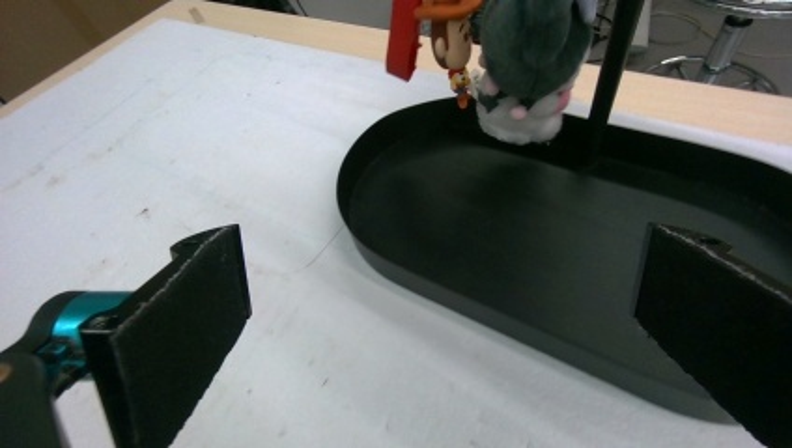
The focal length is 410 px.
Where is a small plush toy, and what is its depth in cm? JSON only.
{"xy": [535, 30], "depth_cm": 21.3}
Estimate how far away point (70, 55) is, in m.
1.503
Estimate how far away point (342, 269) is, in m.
0.269
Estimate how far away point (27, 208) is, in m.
0.363
